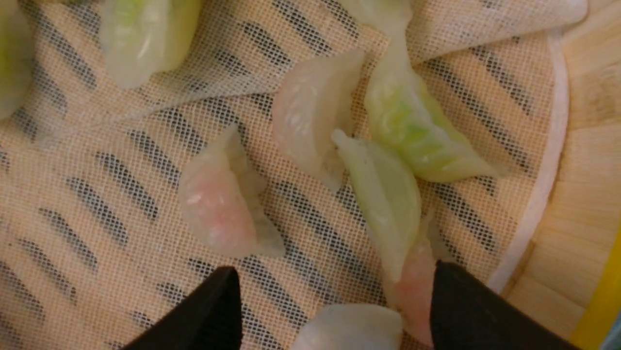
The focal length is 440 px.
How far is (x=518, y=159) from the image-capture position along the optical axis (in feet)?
0.498

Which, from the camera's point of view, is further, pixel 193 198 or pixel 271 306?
pixel 271 306

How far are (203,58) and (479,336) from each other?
0.124 meters

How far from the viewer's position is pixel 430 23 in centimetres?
14.5

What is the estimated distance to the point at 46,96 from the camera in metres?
0.159

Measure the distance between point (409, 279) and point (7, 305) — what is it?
0.478 feet

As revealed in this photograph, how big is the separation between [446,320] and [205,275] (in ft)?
0.293

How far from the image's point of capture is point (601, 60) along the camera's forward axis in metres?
0.128

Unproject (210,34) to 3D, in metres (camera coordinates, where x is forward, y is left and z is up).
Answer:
(0.155, 0.038, 0.052)

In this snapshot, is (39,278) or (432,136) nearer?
(432,136)

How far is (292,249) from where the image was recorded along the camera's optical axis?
0.159 meters

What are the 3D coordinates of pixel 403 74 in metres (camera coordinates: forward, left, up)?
(0.132, -0.025, 0.033)

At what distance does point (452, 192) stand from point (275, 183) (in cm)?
6.3

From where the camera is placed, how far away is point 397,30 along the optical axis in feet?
0.438

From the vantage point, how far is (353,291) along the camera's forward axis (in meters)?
0.159

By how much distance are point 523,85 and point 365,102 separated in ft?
0.174

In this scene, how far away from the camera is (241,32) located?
0.504 feet

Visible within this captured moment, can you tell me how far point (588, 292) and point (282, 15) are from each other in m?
0.127

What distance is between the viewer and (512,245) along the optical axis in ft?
0.514

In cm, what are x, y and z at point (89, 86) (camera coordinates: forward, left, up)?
(15.9, 8.3, 3.5)

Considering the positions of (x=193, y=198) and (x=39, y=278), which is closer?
(x=193, y=198)
